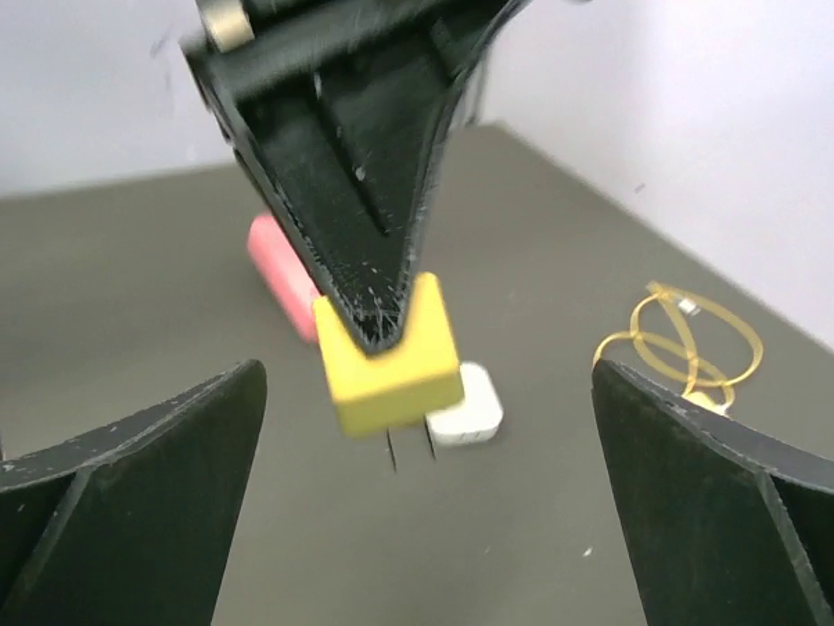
Question: Is the target, the white block at (473, 421), left or right of where the fingers are?
Answer: right

Question: fingertips to the pink power strip under 92 cm? (yes/no)
Answer: yes

Question: Project the fingertip-to-white block at (473, 421) vector onto the approach axis: how long is it?
Answer: about 11.4 cm

